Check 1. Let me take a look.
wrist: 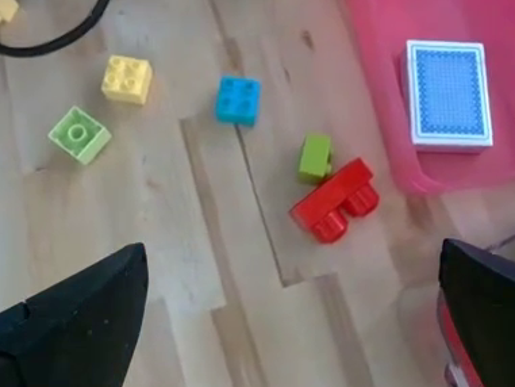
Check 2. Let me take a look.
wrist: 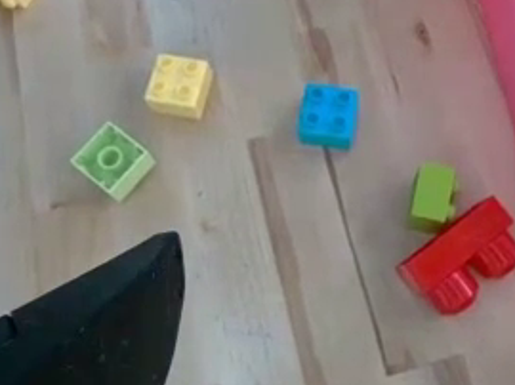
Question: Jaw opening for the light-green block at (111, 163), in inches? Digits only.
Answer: 1.5

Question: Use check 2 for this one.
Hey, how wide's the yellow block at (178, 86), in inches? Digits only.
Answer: 1.4

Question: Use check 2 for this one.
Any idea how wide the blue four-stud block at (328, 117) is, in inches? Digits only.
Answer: 1.4

